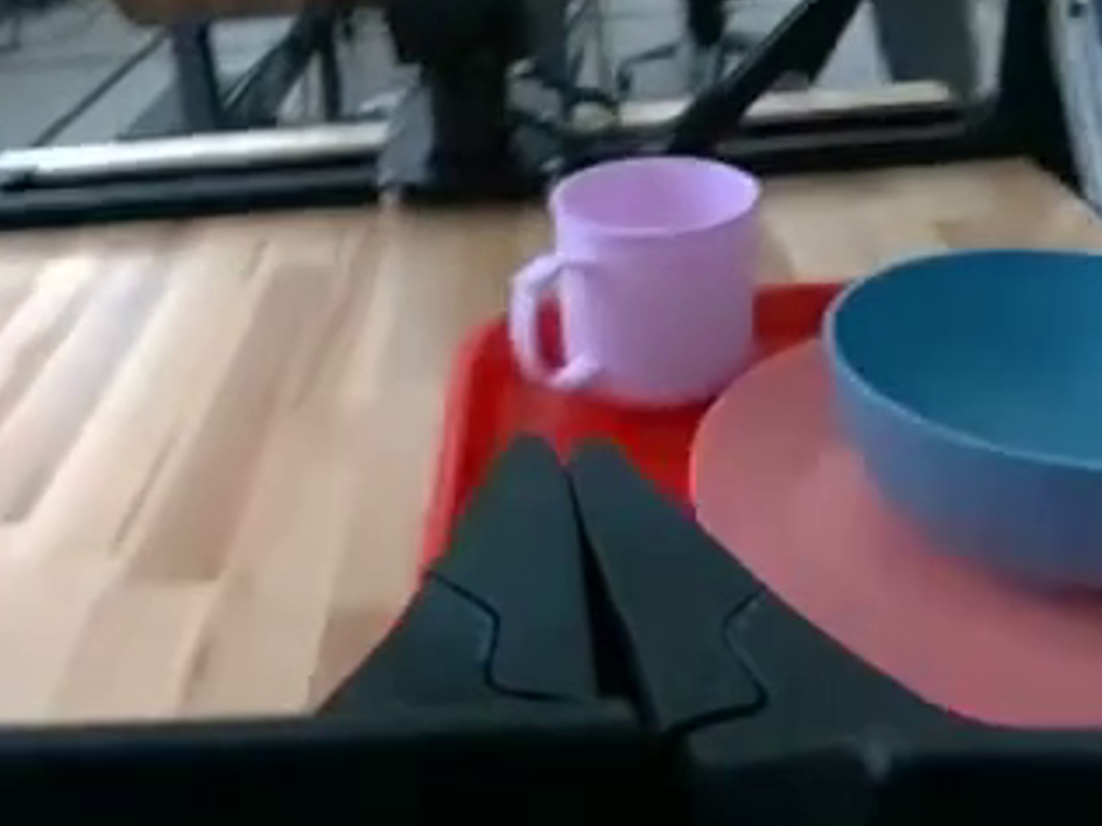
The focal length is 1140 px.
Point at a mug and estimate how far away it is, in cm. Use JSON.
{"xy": [648, 267], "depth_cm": 45.0}
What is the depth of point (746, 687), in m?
0.062
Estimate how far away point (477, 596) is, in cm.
7.3
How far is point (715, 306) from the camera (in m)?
0.467
